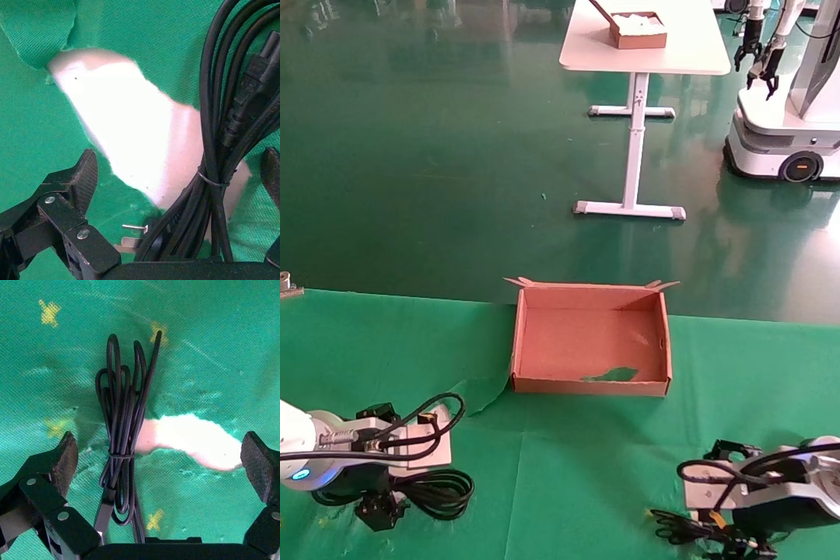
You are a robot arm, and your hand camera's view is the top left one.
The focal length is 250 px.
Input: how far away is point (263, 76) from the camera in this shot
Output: 12.6 cm
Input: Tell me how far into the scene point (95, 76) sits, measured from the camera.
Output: 17.8 cm
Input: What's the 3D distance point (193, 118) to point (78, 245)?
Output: 10.9 cm
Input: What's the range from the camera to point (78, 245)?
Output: 8.2 cm
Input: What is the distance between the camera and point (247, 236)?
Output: 18.0 cm
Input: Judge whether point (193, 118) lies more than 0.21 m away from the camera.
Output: no
